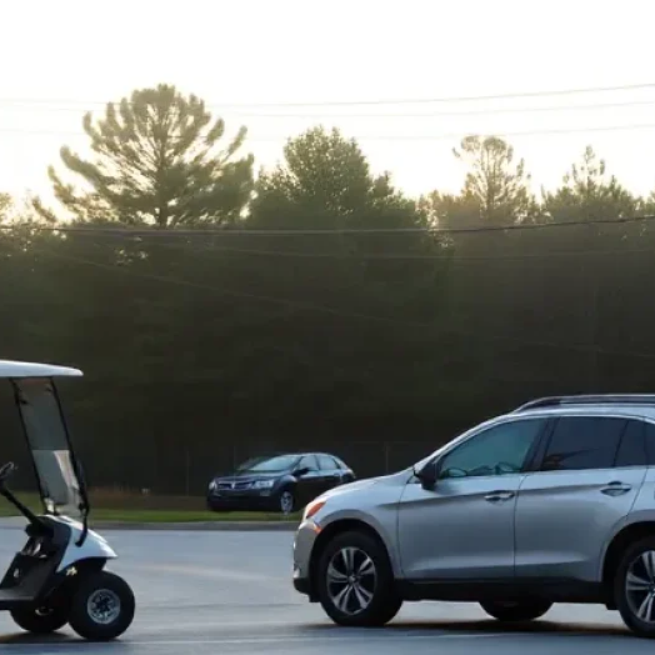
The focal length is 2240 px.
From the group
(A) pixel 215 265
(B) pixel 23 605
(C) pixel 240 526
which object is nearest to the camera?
(B) pixel 23 605

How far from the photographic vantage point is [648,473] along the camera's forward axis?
55.9 ft

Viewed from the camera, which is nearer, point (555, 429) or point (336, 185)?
point (555, 429)

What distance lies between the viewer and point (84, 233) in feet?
247

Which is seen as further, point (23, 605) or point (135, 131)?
point (135, 131)

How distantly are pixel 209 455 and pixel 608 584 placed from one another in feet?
173

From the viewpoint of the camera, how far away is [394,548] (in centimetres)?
1822

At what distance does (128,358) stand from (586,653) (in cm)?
5986

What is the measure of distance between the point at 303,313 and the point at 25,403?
188ft

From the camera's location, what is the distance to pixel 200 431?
3017 inches

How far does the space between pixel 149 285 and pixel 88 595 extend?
58002mm

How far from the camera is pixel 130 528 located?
42164mm

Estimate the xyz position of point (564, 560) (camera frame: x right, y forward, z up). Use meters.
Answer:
(1.83, 17.26, -1.80)

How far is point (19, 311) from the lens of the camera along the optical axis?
77.3m

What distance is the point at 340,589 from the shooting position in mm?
18520

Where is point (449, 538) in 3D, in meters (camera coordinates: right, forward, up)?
(0.98, 17.88, -1.69)

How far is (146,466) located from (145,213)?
10.2m

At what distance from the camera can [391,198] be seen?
258 ft

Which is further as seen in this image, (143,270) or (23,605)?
(143,270)

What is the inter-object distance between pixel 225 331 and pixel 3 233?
9.64 m

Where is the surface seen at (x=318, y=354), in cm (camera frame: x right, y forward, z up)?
(-32, 7520, -90)

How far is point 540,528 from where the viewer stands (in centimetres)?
1742

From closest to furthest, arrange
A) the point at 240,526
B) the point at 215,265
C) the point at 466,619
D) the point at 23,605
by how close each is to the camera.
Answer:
the point at 23,605
the point at 466,619
the point at 240,526
the point at 215,265
